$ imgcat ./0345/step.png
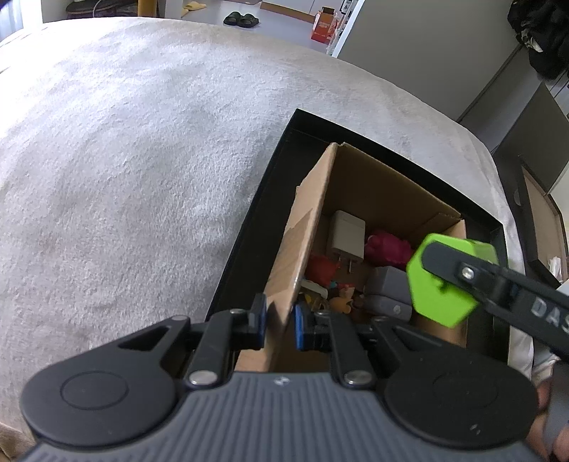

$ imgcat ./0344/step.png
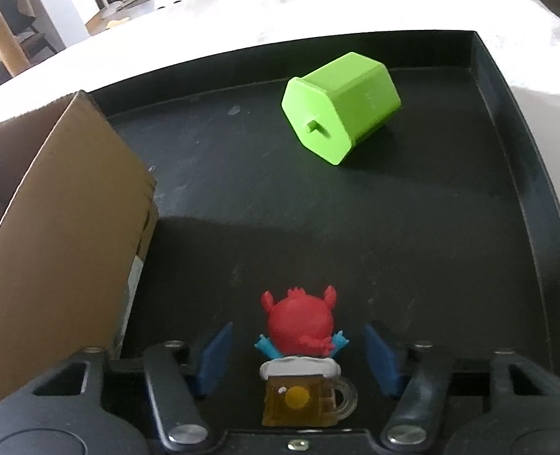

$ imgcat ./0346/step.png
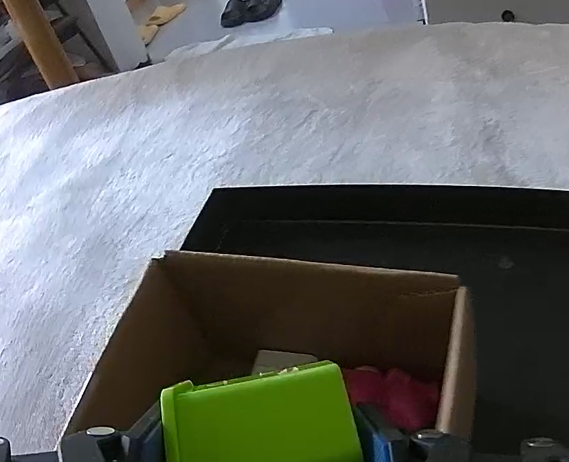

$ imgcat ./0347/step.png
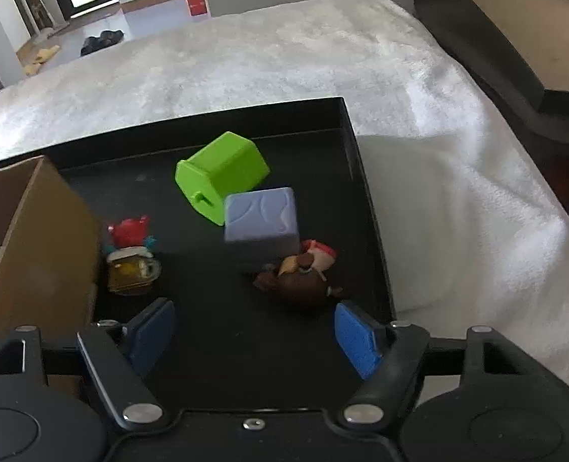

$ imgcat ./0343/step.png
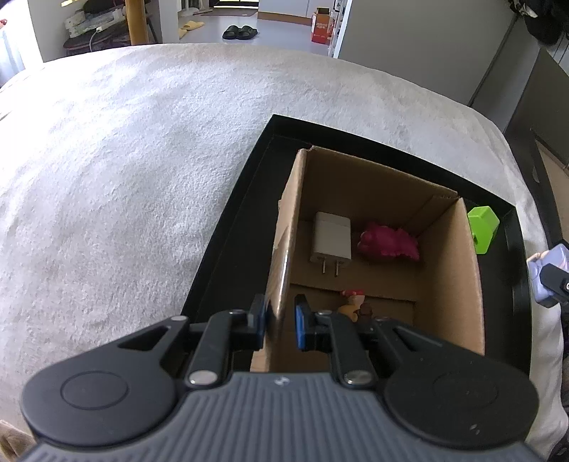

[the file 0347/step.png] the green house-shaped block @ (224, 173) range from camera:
23.7 cm.
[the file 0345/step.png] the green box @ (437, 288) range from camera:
12.9 cm.
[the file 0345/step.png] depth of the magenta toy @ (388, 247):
23.7 cm.
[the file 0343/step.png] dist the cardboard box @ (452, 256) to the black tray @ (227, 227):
20.1 cm.
